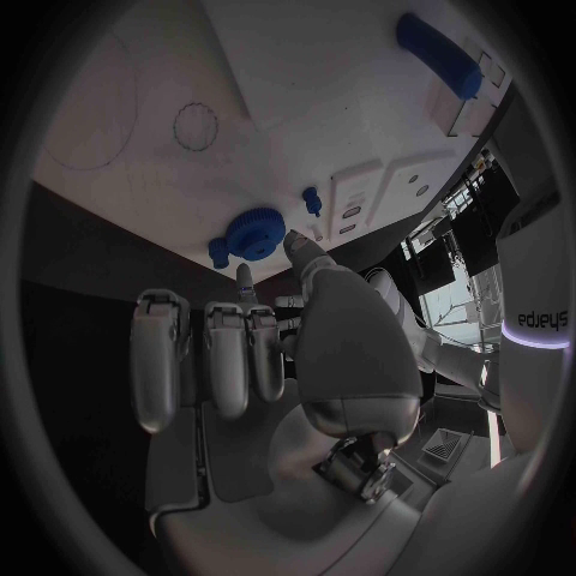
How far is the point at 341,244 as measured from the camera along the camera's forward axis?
281 mm

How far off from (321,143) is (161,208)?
0.386 feet

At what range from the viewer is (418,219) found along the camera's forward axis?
29.0 cm

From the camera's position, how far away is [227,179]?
97 mm

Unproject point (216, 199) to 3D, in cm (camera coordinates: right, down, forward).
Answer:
(-5.1, -5.2, 10.8)

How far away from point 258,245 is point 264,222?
22 millimetres

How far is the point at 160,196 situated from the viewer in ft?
0.269

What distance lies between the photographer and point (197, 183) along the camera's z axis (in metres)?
0.089

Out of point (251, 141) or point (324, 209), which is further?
point (324, 209)

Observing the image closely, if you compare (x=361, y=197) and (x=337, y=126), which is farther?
(x=361, y=197)

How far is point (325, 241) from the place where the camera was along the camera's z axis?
0.806ft

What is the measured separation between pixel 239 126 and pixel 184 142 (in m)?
0.031

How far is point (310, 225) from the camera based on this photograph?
18.8cm

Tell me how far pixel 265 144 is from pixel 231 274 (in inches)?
6.79

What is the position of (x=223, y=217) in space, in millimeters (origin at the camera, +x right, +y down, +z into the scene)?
(-52, -48, 128)

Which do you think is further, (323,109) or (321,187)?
(321,187)

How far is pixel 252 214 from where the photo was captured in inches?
5.23
